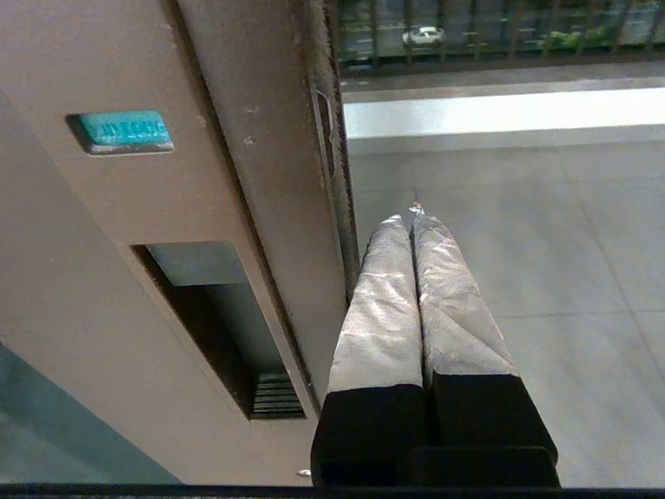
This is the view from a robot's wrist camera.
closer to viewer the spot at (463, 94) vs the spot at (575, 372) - the spot at (575, 372)
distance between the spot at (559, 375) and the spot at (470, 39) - 121 centimetres
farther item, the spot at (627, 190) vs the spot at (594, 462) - the spot at (627, 190)
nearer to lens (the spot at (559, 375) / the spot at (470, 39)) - the spot at (559, 375)
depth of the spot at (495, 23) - 158 centimetres
